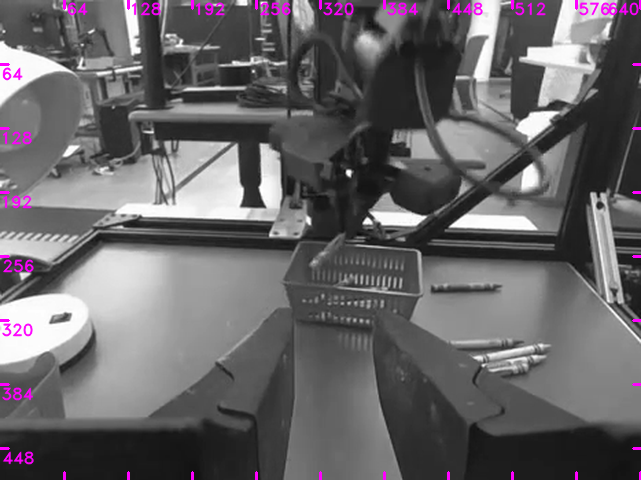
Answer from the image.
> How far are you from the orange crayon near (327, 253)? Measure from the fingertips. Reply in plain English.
Close to 43.3 centimetres.
